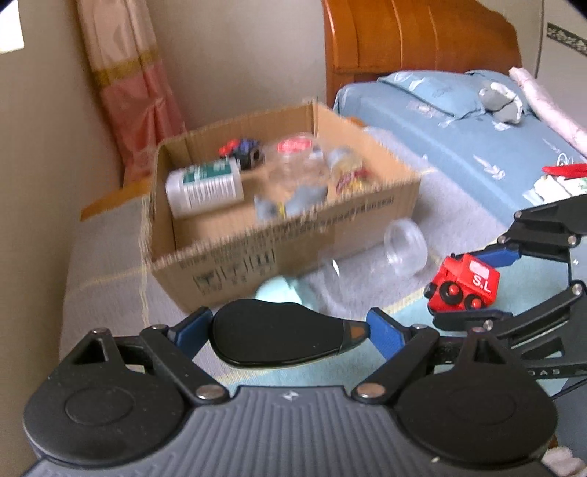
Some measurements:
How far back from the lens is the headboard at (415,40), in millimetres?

937 millimetres.

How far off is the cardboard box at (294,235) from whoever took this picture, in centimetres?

21.6 centimetres.

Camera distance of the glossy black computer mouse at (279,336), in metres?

0.130 metres.

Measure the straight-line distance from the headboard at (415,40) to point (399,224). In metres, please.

1.301 metres.

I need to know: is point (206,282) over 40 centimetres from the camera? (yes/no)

No.

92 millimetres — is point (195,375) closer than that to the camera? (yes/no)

Yes.

